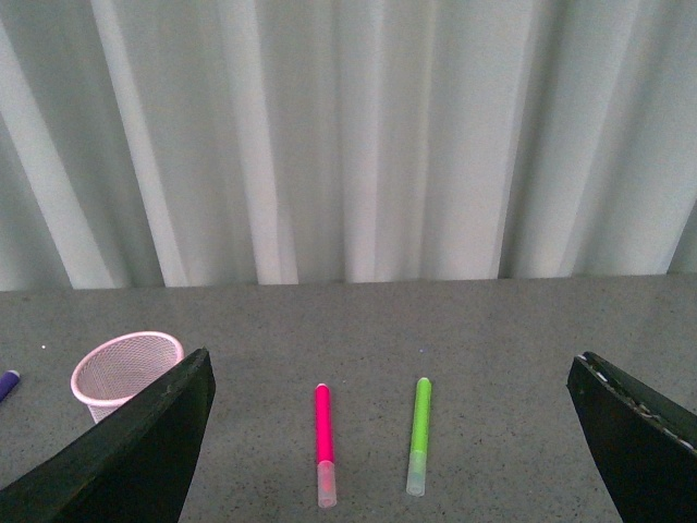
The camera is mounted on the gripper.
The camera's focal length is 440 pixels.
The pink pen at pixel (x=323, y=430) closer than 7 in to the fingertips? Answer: nope
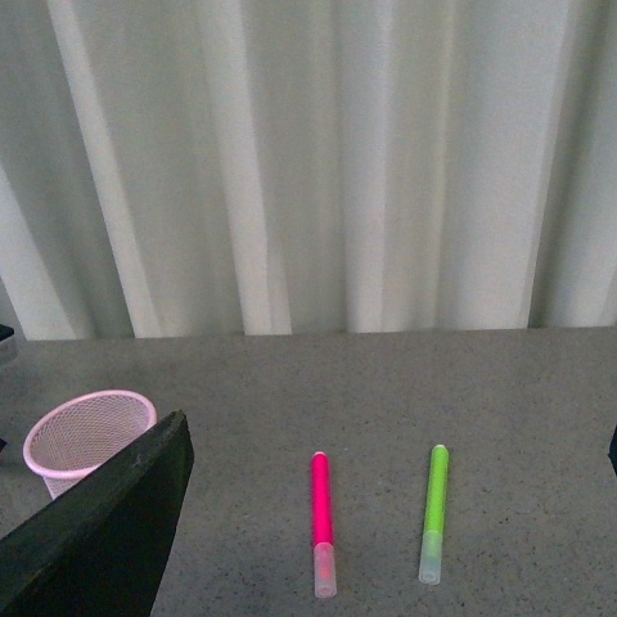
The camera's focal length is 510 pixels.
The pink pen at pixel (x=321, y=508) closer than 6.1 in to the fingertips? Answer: nope
